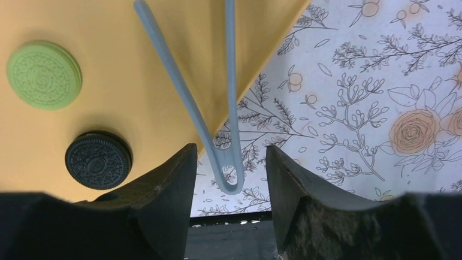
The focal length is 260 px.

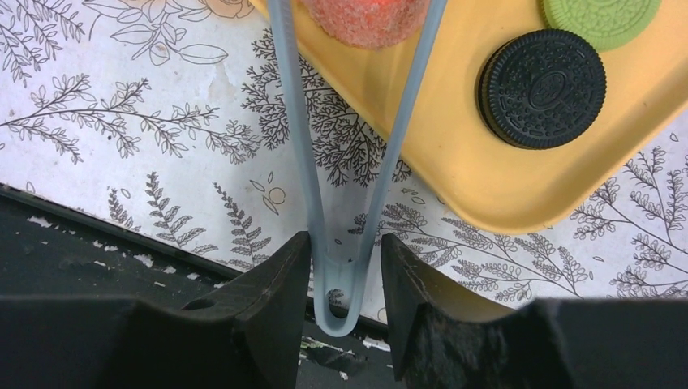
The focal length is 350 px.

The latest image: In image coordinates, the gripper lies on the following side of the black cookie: left.
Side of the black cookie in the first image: left.
